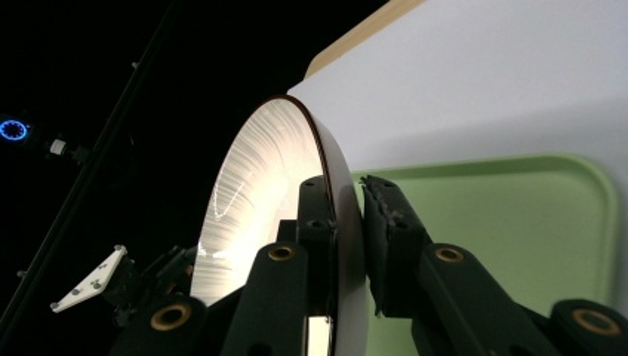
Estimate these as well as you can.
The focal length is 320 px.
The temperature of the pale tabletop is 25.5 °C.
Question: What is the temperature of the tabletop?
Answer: The tabletop's temperature is 25.5 °C.

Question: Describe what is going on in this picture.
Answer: A black robotic gripper is closed around the edge of a shiny, pale dish. A flat item with a raised rim lies on a pale surface to the right, while the left side is mostly dark, with a long thin bar and a small glowing light.

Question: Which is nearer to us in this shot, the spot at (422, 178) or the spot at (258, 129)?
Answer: The spot at (258, 129).

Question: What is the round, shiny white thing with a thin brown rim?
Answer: It looks like a plate or shallow dish.

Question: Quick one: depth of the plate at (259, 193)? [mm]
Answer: Roughly 208 mm.

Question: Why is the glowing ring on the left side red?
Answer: It isn't red; it's blue.

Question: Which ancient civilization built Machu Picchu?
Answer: The Inca

